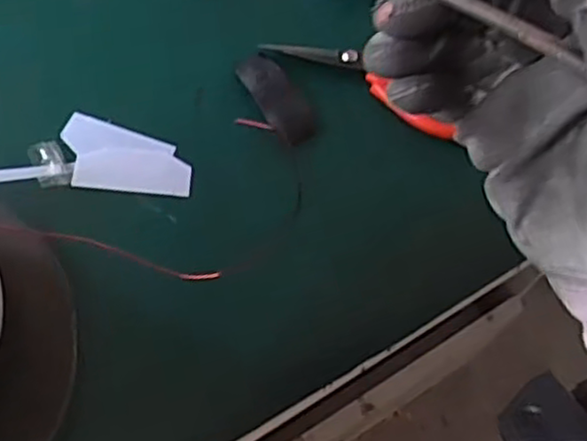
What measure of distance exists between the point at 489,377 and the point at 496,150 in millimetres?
901

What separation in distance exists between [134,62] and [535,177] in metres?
0.31

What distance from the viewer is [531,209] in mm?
254

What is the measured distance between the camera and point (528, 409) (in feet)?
0.91

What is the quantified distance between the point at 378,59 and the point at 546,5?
0.05 m

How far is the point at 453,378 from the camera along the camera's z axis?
3.568 feet

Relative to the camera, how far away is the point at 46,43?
47.2 centimetres

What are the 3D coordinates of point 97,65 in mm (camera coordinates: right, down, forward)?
(-135, -107, 472)

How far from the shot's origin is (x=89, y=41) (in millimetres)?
479

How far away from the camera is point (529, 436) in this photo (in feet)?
0.90

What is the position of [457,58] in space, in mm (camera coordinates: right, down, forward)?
(55, -55, 243)

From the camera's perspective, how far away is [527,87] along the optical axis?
238 mm

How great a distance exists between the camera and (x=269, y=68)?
46.2cm

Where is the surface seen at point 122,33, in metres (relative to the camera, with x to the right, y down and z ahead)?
(-0.121, -0.133, 0.486)

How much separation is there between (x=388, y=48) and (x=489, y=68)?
0.04 meters

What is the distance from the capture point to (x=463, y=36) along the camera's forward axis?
0.24 m

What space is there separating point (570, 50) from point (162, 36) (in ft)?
1.11

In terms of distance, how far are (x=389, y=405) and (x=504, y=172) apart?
52.8cm
